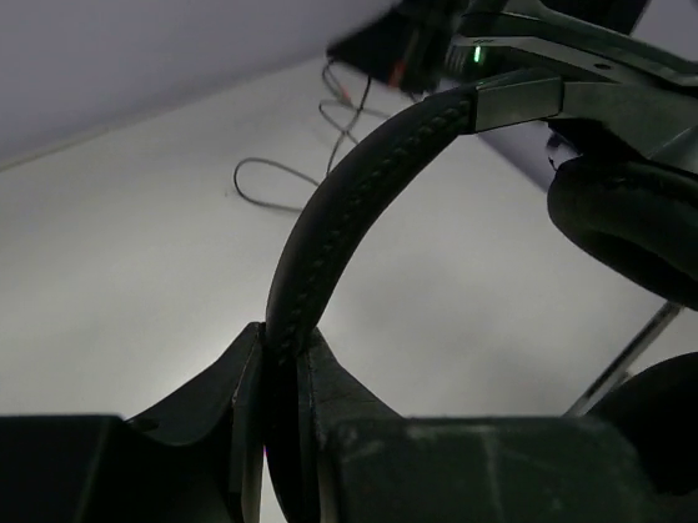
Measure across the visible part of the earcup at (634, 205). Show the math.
Real span ≈ 3.1 cm
Edge pixels: (617, 271), (646, 163)
Span in the image = √((646 − 617)² + (271 − 163)²) = 112 px
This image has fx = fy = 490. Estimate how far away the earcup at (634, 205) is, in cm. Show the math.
Depth = focal length × real span / span in the image = 490 × 3.1 / 112 = 13.6 cm
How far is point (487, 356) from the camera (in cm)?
61.3
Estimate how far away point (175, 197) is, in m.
0.68
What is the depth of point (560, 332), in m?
0.65
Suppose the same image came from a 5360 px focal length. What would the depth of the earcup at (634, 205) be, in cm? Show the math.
Depth = focal length × real span / span in the image = 5360 × 3.1 / 112 = 148.4 cm
